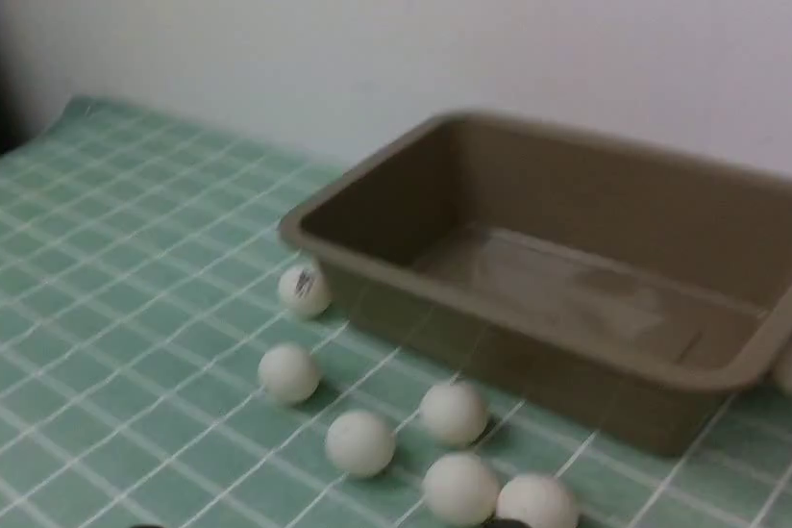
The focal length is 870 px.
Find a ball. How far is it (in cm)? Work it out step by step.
Location: (359, 443)
Edge pixels: (329, 428), (391, 459)
Apparent size = sqrt((391 - 329)^2 + (459 - 428)^2) = 69 px
Physical size ≈ 3.9 cm
Depth = focal length * physical size / apparent size = 870 * 3.9 / 69 = 49.2 cm
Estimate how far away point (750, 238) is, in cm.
57.0
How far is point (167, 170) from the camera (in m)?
0.86
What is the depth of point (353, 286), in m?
0.56
